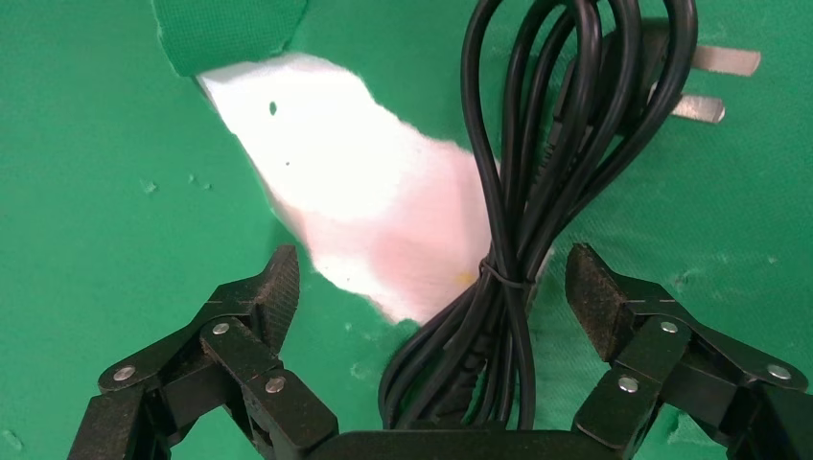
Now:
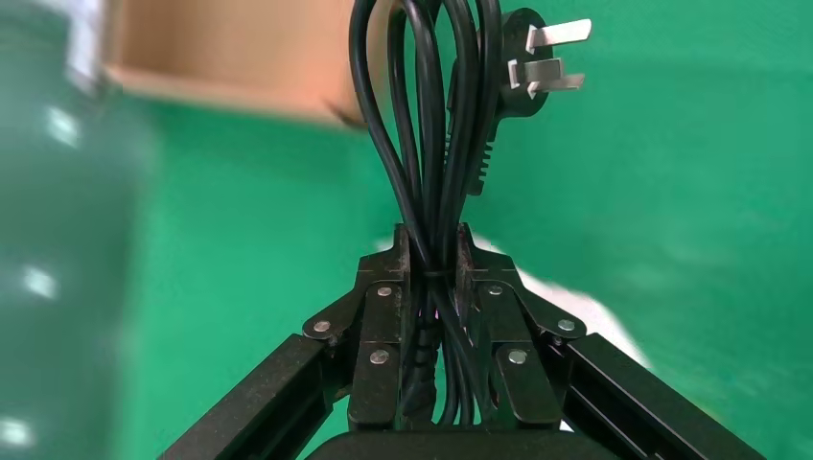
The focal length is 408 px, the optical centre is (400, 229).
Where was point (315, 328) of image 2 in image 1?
on the gripper
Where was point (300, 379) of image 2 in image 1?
on the gripper
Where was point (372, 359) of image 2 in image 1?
on the gripper
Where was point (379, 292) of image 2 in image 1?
on the gripper
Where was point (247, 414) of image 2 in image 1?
on the gripper
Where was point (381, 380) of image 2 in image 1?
on the gripper
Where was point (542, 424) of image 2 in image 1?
on the gripper
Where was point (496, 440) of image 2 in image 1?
on the gripper
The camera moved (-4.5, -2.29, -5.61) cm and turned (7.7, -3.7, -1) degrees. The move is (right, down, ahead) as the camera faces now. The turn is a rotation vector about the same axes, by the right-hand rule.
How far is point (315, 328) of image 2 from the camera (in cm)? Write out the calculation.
Match in image 1: it moves with the camera, so can't triangulate
Estimated depth ≈ 10.5 cm
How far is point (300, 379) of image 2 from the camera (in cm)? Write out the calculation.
Match in image 1: it moves with the camera, so can't triangulate
Estimated depth ≈ 9.1 cm
